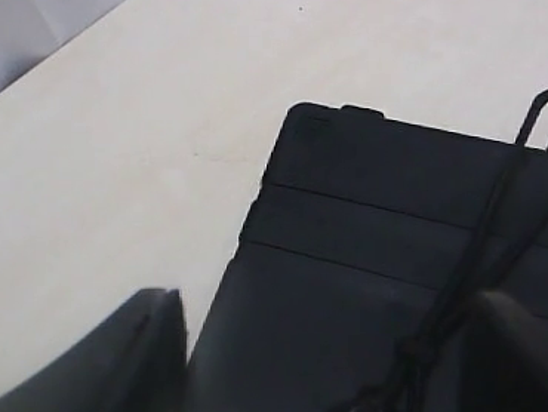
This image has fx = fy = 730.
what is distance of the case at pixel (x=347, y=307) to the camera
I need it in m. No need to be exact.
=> Its depth is about 0.39 m.
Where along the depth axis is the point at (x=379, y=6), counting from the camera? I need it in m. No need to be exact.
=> Close to 0.55 m.
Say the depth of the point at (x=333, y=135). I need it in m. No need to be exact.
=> Its depth is about 0.44 m.
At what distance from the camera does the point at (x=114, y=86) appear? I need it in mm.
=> The depth is 566 mm.
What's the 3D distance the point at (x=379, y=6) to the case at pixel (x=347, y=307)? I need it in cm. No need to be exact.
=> roughly 26 cm
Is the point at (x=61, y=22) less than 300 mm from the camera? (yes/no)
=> no
